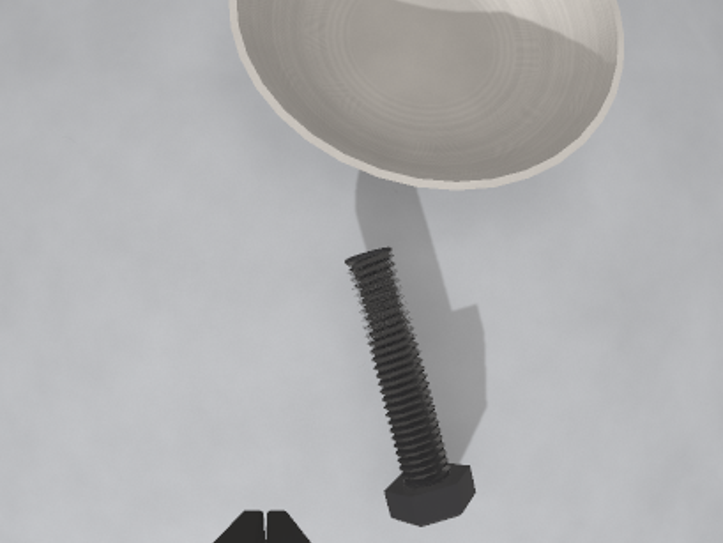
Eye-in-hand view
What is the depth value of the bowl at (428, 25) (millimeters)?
235 mm
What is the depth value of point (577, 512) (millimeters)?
226 mm
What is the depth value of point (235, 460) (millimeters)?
220 mm
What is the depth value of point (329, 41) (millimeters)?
232 mm
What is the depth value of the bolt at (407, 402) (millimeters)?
203 mm
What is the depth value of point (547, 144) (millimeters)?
206 mm
